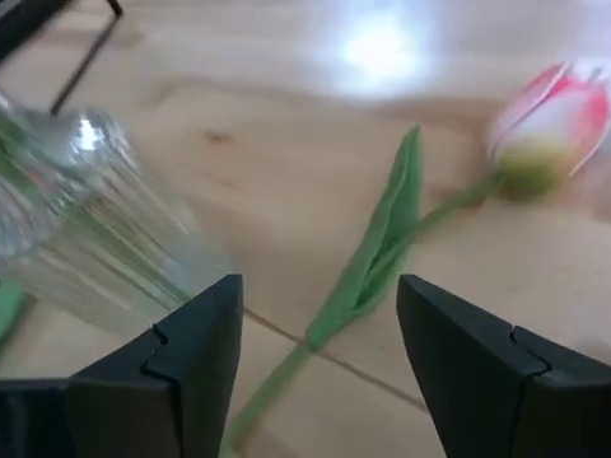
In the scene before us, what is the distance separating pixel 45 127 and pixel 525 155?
0.148 m

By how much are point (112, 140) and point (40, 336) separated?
0.141 m

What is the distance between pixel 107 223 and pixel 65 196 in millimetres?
14

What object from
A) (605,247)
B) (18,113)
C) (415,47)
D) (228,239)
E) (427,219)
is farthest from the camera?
(415,47)

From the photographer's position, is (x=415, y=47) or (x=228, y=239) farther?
(x=415, y=47)

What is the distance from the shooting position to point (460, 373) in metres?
0.076

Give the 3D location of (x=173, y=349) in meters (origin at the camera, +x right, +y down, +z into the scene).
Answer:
(-0.022, 0.020, 0.067)

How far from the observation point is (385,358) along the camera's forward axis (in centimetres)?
14.8

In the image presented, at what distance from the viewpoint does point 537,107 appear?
0.145 m

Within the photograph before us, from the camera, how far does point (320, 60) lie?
25.4 centimetres

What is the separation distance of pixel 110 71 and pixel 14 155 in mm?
285

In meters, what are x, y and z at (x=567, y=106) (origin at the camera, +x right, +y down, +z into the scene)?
(0.089, -0.042, 0.143)

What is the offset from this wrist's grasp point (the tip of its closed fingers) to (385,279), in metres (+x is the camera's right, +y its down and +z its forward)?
(0.024, 0.002, 0.050)

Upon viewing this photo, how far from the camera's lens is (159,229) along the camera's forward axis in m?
0.134

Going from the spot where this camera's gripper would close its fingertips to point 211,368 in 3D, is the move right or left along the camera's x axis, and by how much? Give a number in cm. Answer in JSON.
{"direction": "left", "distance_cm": 2.4}

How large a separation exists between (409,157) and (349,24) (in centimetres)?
12.7

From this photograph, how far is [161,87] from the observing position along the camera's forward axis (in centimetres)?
29.8

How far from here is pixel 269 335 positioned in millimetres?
166

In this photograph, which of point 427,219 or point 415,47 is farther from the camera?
point 415,47

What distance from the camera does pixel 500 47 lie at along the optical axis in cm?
21.3

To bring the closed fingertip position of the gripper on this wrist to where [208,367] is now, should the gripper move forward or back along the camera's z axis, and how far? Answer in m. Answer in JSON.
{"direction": "back", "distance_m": 0.035}

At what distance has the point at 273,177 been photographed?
0.695ft

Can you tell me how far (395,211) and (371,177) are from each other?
0.026 m

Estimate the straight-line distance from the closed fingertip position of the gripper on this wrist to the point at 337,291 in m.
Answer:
0.056

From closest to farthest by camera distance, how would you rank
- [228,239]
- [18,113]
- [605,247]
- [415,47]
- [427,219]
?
[18,113] < [605,247] < [427,219] < [228,239] < [415,47]

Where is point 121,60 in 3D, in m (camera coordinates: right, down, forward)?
(-0.157, -0.144, 0.345)

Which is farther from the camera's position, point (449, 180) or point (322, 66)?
point (322, 66)
